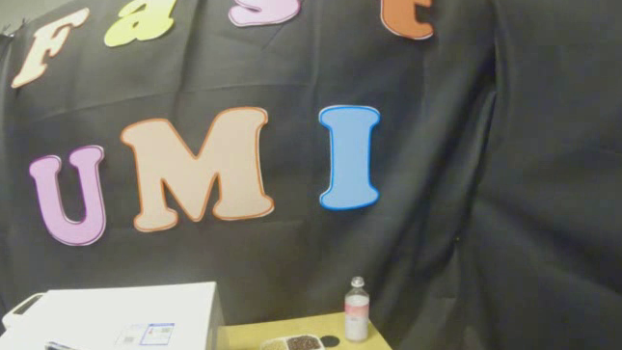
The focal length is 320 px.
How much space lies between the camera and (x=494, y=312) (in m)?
0.652

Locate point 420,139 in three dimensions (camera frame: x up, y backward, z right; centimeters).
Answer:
(12.0, -79.4, 29.1)

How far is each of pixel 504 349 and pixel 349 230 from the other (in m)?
0.587

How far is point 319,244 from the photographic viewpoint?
77.5cm

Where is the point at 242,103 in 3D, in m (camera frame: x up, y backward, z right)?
(0.206, -0.733, -0.168)

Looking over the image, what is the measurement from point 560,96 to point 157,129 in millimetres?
979

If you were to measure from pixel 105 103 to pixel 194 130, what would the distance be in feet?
0.936

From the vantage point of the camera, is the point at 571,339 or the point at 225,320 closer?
the point at 571,339

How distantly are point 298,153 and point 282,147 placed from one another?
0.146ft

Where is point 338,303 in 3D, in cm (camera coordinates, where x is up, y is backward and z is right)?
(-40.1, -77.9, 7.5)

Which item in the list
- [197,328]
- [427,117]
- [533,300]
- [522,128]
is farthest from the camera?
[427,117]

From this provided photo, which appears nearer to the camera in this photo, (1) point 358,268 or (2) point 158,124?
(2) point 158,124

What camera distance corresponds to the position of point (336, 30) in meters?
0.775

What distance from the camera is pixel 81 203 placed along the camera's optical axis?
0.657m

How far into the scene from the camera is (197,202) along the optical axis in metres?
0.716

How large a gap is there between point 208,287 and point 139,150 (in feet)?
1.408

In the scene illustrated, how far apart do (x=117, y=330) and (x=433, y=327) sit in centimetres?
87.2

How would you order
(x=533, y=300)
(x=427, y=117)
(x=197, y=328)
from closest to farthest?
(x=197, y=328) < (x=533, y=300) < (x=427, y=117)

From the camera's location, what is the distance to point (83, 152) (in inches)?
25.76

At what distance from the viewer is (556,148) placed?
0.556 m

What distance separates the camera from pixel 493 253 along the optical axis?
69.0 centimetres

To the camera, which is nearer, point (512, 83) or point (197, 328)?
point (197, 328)

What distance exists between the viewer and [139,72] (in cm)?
68.5
